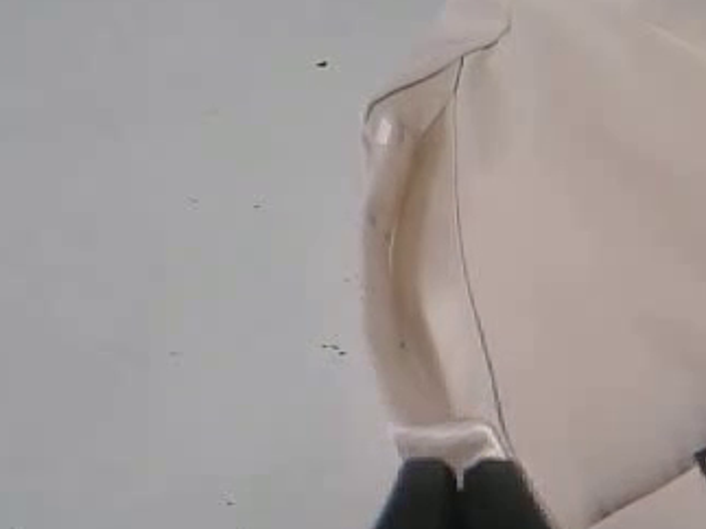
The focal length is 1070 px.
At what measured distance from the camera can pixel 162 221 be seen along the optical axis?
0.384 meters

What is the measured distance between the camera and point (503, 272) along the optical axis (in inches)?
10.64

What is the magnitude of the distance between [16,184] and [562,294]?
0.240m

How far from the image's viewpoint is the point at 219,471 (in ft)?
0.976

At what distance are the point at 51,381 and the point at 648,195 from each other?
7.36 inches

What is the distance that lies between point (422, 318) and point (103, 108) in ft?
0.695

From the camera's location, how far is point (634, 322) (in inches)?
9.16

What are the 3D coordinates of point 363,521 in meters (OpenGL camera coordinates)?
(0.003, -0.066, -0.279)

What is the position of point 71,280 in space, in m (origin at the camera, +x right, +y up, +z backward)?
(-0.093, -0.005, -0.366)

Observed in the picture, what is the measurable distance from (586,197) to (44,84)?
283 millimetres

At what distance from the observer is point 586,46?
0.294 metres

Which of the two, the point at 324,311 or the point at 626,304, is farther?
the point at 324,311

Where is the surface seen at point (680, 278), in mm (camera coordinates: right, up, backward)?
(71, -3, -229)

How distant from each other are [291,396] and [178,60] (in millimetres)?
206

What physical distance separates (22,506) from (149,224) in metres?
0.118

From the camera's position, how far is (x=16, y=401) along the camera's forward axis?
328 mm

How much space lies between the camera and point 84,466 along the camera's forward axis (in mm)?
305

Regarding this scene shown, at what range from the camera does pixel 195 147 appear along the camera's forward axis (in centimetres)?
41.6

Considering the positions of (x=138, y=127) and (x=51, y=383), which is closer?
(x=51, y=383)

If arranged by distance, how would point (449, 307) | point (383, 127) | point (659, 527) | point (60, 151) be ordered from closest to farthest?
point (659, 527) < point (449, 307) < point (383, 127) < point (60, 151)

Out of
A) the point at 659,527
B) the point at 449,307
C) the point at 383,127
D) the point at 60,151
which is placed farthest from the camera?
the point at 60,151

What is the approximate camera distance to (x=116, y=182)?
40.6 centimetres

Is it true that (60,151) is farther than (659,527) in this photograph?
Yes
